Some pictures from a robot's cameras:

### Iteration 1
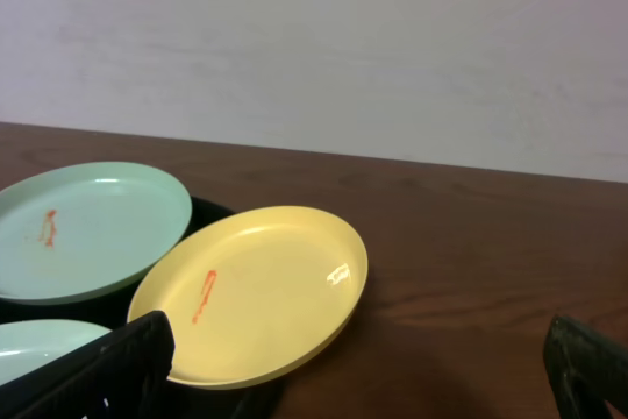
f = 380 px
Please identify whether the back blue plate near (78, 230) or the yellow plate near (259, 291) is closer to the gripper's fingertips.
yellow plate

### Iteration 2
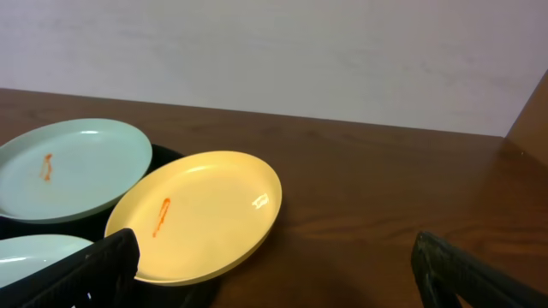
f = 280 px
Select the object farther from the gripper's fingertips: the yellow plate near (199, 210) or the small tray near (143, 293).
yellow plate
